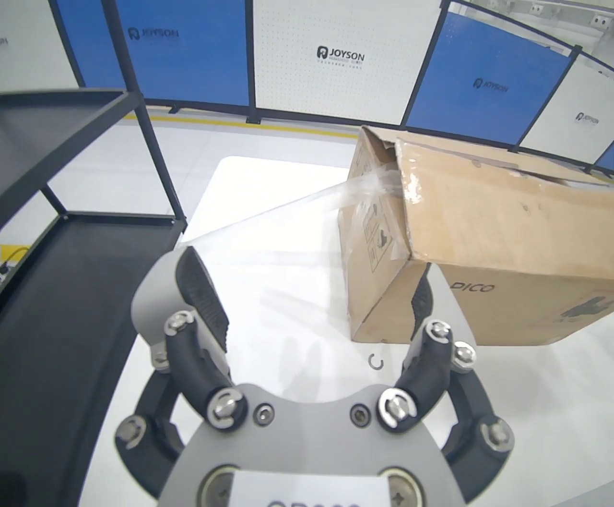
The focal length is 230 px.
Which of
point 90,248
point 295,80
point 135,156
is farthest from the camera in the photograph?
point 295,80

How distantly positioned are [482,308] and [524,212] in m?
0.095

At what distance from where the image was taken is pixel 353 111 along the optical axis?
7.163ft

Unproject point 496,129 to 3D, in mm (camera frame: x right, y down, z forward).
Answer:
(2006, -1359, 2387)

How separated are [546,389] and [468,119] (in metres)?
2.883

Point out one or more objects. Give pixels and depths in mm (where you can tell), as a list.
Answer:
- small metal C-shaped ring (376,361)
- box (480,232): 175 mm
- black metal shelf rack (62,239): 604 mm

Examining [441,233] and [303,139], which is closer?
[441,233]

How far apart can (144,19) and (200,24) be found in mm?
422

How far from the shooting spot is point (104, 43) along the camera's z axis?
62.37 inches

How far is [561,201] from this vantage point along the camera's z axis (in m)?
0.217

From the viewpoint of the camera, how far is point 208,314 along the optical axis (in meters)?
0.095

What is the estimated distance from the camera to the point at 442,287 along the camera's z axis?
10.5 centimetres

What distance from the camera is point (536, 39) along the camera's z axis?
1.731m

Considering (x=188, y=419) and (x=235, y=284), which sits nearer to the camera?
(x=188, y=419)

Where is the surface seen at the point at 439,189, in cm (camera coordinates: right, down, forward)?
(10.4, -5.3, 18.8)

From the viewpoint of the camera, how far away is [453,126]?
2.343 meters

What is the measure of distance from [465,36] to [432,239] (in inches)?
106.04

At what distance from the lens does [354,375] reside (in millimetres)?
259
